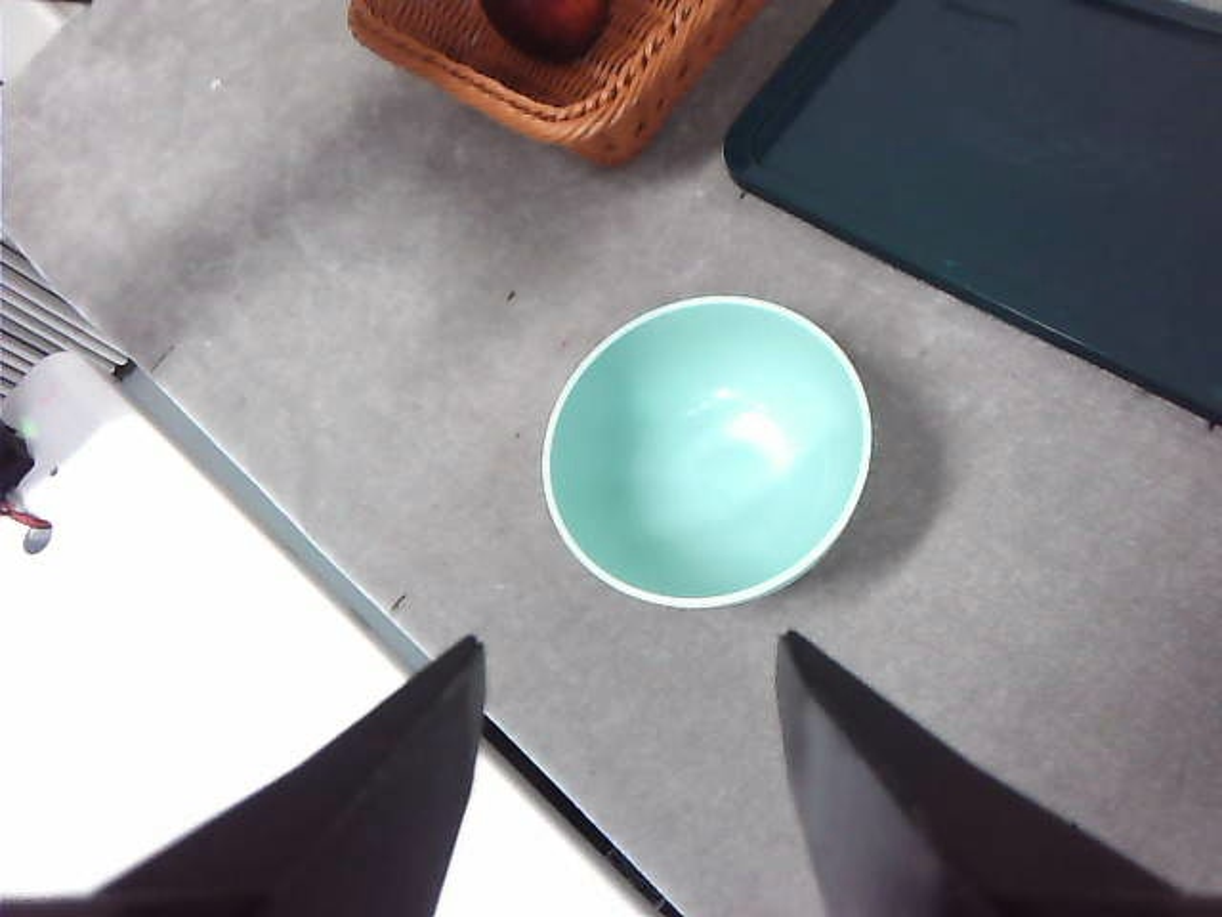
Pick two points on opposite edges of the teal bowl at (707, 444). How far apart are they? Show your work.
True size ≈ 12.2 cm
Edge pixels: (545, 451), (869, 451)
Size in the image = 869 - 545 = 324 px
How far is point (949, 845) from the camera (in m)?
0.072
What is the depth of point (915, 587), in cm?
32.3
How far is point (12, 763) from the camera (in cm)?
41.6
